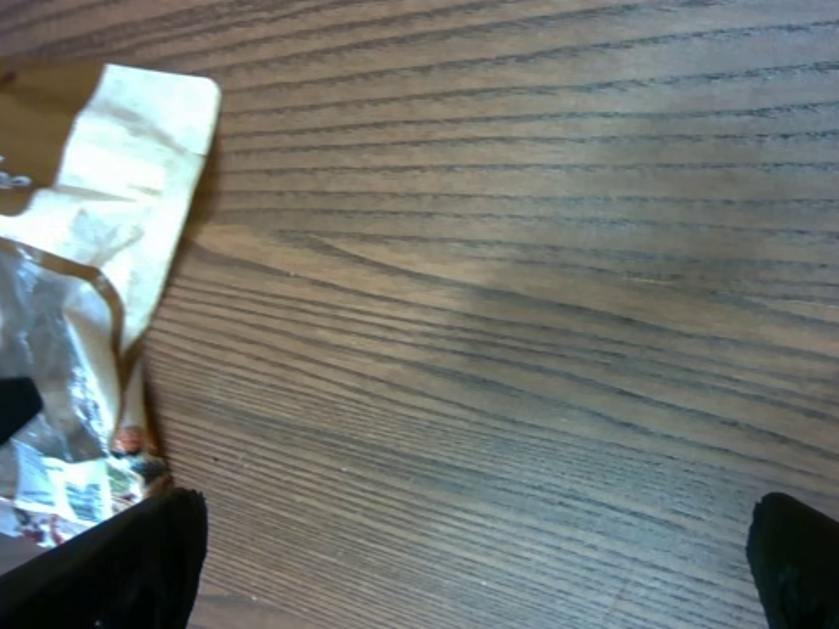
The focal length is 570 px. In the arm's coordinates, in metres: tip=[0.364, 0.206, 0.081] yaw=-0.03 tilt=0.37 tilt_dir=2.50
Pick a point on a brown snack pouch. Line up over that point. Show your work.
Brown snack pouch: at (69, 142)
Spot straight below the gripper: (568, 366)
Offset right in the image ≈ -0.195 m
Offset up in the image ≈ 0.070 m
Image right, in the arm's axes = (cos(yaw), sin(yaw)) = (cos(-0.03), sin(-0.03)) = (1.000, -0.030)
Image up, in the arm's axes = (-sin(yaw), cos(yaw)) = (0.030, 1.000)
Move = offset right × image right + offset up × image up = -0.195 × (1.000, -0.030) + 0.070 × (0.030, 1.000) = (-0.193, 0.076) m
Goal = tip + move = (0.364, 0.206) + (-0.193, 0.076) = (0.171, 0.282) m
Length of the move = √((-0.193)² + 0.076²) = 0.207 m
Already lined up (within 0.02 m)? 0.207 ≥ 0.02, so no
